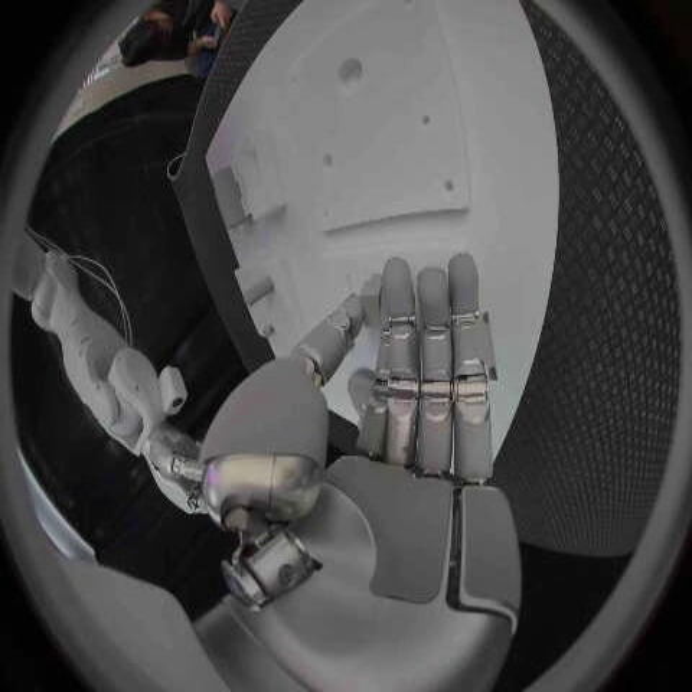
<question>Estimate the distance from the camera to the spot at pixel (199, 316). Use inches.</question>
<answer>39.0</answer>
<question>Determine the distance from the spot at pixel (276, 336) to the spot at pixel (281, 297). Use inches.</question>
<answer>3.1</answer>
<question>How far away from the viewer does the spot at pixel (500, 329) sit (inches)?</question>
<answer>4.2</answer>
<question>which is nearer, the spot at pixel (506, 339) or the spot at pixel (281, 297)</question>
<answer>spot at pixel (506, 339)</answer>
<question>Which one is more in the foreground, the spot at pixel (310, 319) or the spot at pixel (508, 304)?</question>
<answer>spot at pixel (508, 304)</answer>
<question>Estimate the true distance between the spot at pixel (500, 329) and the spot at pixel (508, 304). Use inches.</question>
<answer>0.6</answer>
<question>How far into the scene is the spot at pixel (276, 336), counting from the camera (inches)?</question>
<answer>11.2</answer>
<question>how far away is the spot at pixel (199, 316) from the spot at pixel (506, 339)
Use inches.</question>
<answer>53.4</answer>
